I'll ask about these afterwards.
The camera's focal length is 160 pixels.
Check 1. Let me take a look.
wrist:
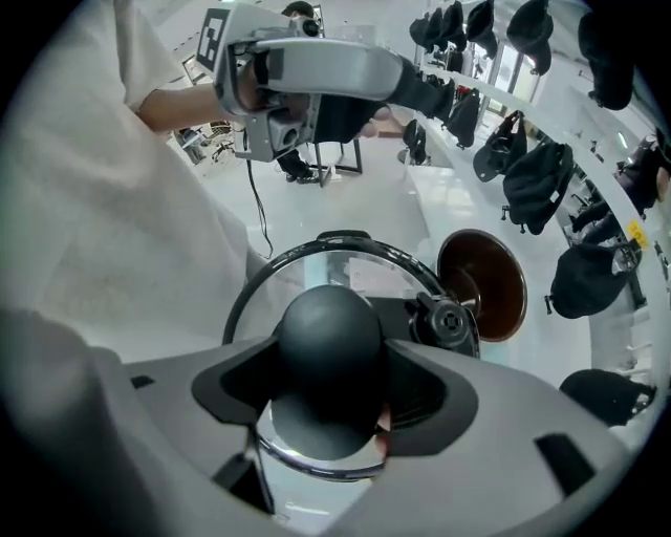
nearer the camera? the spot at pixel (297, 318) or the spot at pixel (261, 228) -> the spot at pixel (297, 318)
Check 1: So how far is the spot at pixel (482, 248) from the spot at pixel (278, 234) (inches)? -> 54.3 inches
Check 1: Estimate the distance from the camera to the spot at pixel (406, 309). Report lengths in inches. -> 4.8 inches
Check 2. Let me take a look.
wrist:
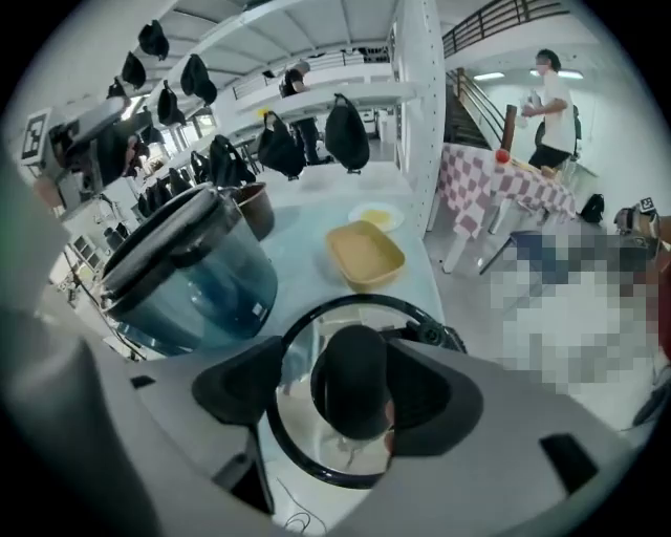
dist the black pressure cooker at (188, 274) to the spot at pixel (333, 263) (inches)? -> 9.9 inches
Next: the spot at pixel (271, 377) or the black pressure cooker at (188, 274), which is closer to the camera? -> the spot at pixel (271, 377)
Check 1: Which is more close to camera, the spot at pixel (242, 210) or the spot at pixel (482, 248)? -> the spot at pixel (482, 248)
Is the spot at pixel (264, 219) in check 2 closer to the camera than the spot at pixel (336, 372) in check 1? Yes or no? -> no
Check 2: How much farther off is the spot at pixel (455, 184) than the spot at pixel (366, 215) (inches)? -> 12.6 inches
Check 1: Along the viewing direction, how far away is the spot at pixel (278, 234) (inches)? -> 53.6 inches
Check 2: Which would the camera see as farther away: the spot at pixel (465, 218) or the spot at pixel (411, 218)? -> the spot at pixel (465, 218)
